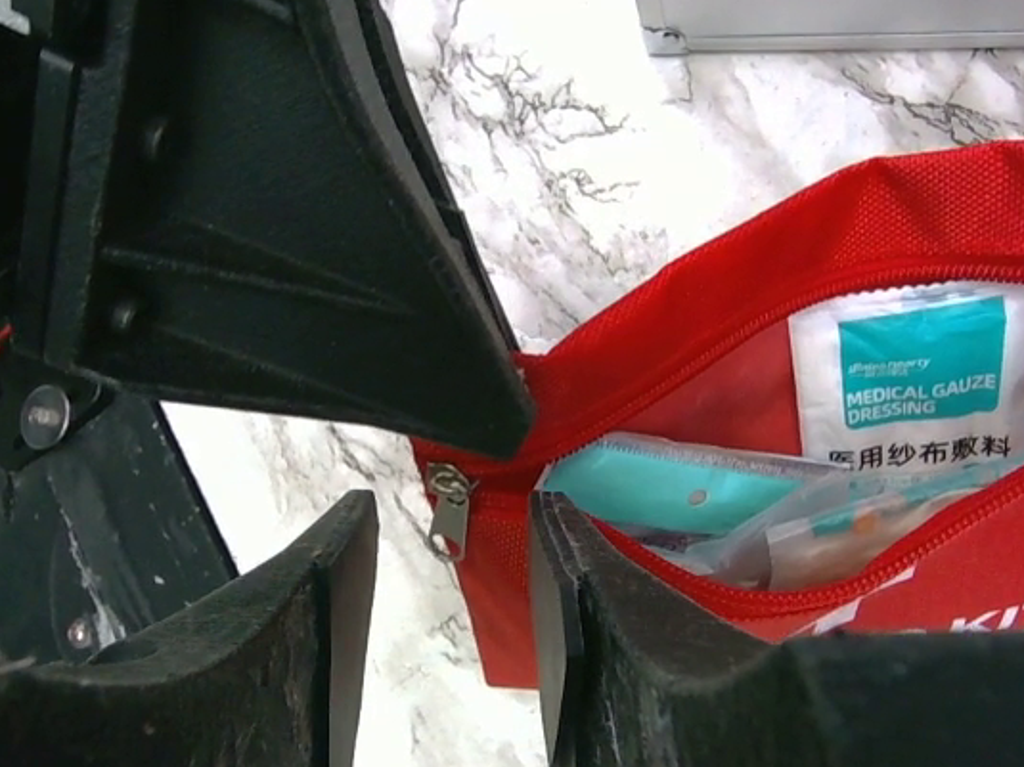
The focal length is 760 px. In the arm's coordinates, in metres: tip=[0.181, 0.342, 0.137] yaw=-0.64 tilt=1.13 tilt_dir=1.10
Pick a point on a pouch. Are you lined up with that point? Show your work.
Pouch: at (684, 360)
Where the gripper would land, going straight down: (473, 508)
Gap right in the image ≈ 0.045 m
Gap up in the image ≈ 0.031 m
Image right, in the arm's axes = (cos(yaw), sin(yaw)) = (cos(-0.64), sin(-0.64)) = (0.802, -0.597)
Image up, in the arm's axes = (-sin(yaw), cos(yaw)) = (0.597, 0.802)
Move = gap right * image right + gap up * image up = 0.045 * (0.802, -0.597) + 0.031 * (0.597, 0.802) = (0.055, -0.002) m
New position = tip + move = (0.181, 0.342) + (0.055, -0.002) = (0.236, 0.340) m
Length of the move = sqrt(0.055^2 + (-0.002)^2) = 0.055 m
Lined up (within 0.02 m)? 0.055 >= 0.02, so no
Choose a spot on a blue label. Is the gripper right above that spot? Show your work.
Blue label: at (927, 364)
Where the gripper would land, going straight down: (473, 508)
Gap right in the image ≈ 0.099 m
Gap up in the image ≈ 0.033 m
Image right, in the arm's axes = (cos(yaw), sin(yaw)) = (cos(-0.64), sin(-0.64)) = (0.802, -0.597)
Image up, in the arm's axes = (-sin(yaw), cos(yaw)) = (0.597, 0.802)
Move = gap right * image right + gap up * image up = 0.099 * (0.802, -0.597) + 0.033 * (0.597, 0.802) = (0.099, -0.033) m
New position = tip + move = (0.181, 0.342) + (0.099, -0.033) = (0.280, 0.309) m
Length of the move = sqrt(0.099^2 + (-0.033)^2) = 0.104 m
Lined up (within 0.02 m)? 0.104 >= 0.02, so no
